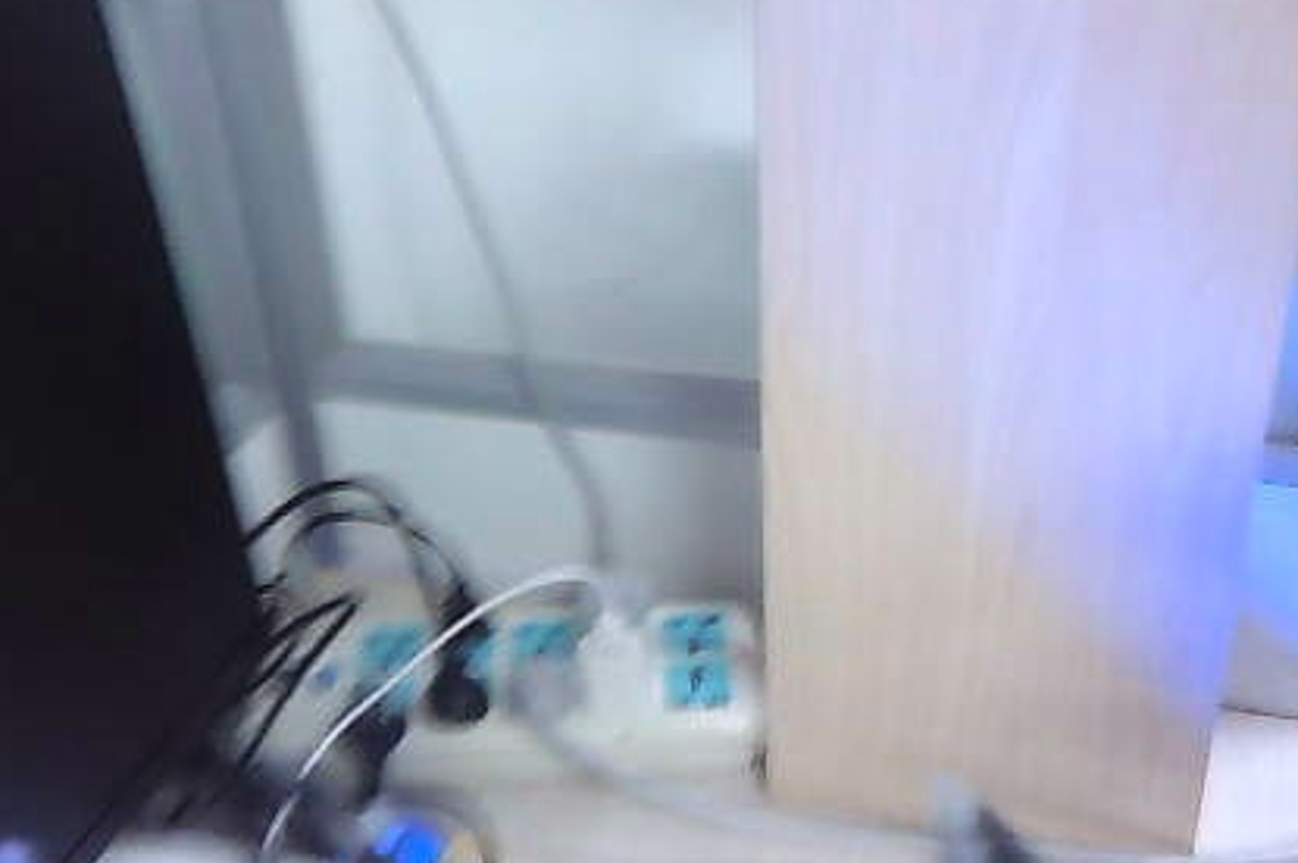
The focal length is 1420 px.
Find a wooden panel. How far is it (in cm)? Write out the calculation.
Pixel: (1033, 248)
Edge pixels: (761, 270), (1293, 270)
Apparent size = 1293 − 761 = 532 px
True size ≈ 19.9 cm
Depth = focal length × true size ÷ apparent size = 1420 × 19.9 ÷ 532 = 53.1 cm
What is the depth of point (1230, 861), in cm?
66.4
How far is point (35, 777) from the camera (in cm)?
50.1
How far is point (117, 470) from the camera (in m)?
0.53
